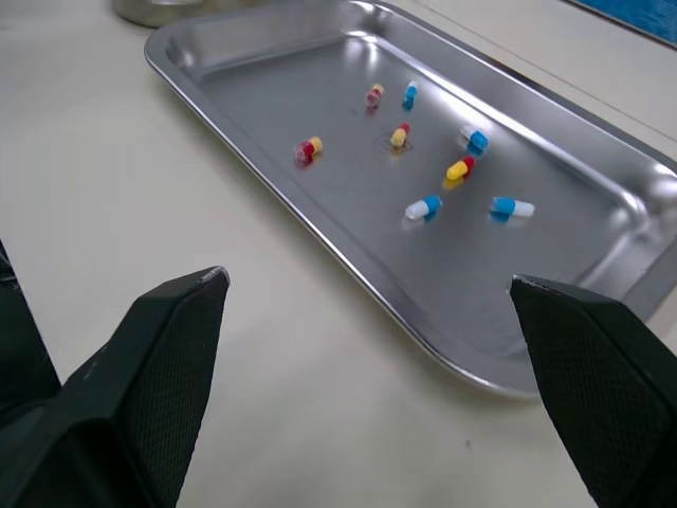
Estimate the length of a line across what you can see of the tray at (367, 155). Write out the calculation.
Real span ≈ 30.7 cm
Edge pixels: (154, 35), (649, 314)
Span in the image = √((649 − 154)² + (314 − 35)²) = 568 px
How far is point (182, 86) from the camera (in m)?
0.228
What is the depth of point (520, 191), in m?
0.240
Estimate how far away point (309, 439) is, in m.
0.138
